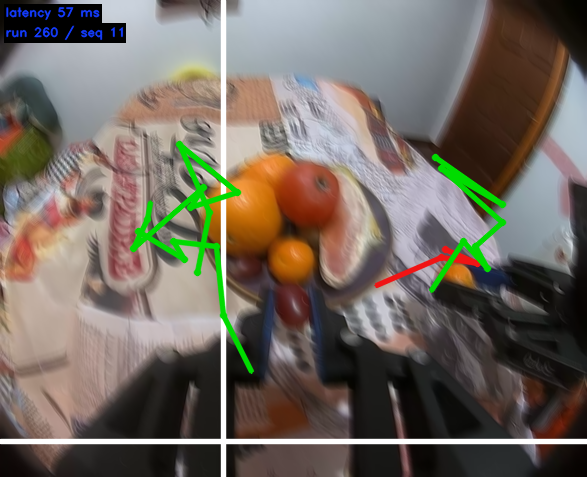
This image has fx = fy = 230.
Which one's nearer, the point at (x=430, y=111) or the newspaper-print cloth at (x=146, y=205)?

the newspaper-print cloth at (x=146, y=205)

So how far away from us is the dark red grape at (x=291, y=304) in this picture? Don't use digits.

twelve centimetres

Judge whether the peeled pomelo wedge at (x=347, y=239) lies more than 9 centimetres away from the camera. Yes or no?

yes

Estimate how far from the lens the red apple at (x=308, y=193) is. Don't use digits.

fifteen centimetres

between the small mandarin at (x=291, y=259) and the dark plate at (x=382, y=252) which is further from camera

the dark plate

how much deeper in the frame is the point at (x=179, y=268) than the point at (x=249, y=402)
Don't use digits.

six centimetres

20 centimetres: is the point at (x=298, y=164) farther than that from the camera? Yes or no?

no

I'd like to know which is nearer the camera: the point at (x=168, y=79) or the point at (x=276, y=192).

the point at (x=276, y=192)

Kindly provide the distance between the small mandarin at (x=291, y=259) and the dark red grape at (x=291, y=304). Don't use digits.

six centimetres

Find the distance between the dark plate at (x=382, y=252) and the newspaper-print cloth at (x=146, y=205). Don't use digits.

twenty-six centimetres

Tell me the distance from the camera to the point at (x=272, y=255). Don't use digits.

eighteen centimetres

